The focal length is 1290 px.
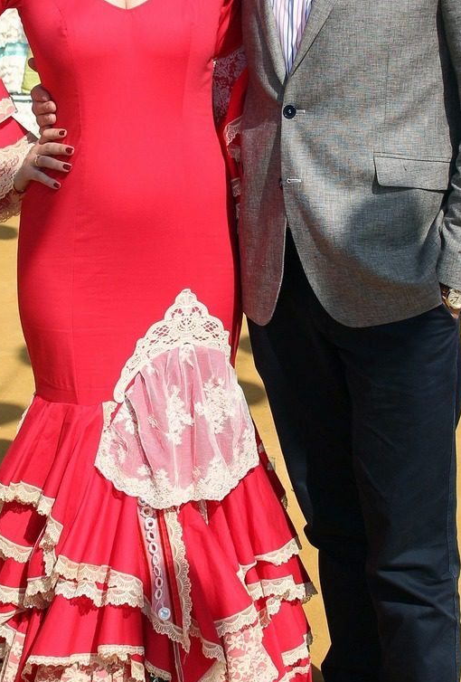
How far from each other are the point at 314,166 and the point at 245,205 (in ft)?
0.91

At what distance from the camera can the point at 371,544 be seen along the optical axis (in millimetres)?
2651

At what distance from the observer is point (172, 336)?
2.77 metres

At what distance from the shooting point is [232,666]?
9.09 feet

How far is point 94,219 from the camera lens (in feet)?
8.83

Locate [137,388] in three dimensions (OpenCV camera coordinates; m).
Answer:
(-0.20, 0.10, 2.75)

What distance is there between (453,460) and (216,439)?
0.51 meters

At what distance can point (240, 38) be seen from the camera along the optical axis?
2.72m

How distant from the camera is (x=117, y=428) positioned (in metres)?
2.74

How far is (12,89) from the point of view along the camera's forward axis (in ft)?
21.8

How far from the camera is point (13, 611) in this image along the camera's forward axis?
9.26ft

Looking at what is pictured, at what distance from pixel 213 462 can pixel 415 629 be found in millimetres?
535

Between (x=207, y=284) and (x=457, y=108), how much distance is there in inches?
26.7

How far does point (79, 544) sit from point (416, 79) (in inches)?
46.0

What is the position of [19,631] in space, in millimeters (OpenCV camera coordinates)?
(-452, 621, 2805)

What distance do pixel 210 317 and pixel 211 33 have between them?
60 cm

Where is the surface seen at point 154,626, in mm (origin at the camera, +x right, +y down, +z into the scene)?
(-159, 594, 2731)

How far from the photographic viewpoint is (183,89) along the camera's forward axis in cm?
265
